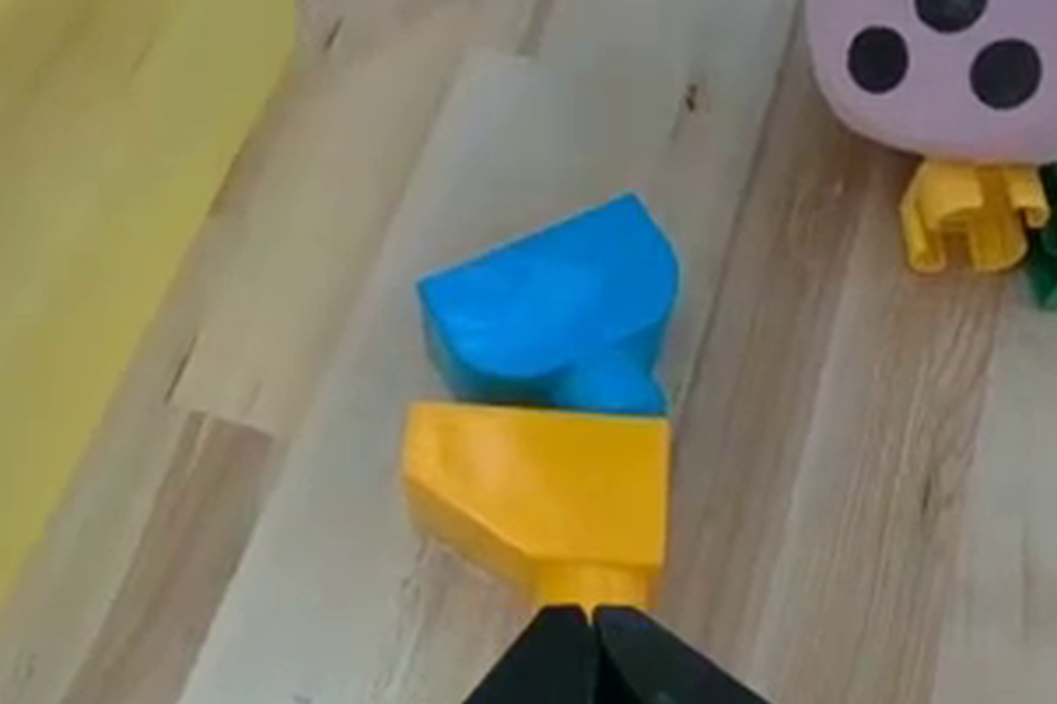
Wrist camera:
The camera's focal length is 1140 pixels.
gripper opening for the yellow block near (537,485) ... 1.7 in
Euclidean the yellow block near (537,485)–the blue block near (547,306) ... 2.0 in
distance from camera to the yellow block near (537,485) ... 10.5 in
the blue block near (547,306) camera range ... 11.3 in
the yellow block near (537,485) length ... 2.4 in
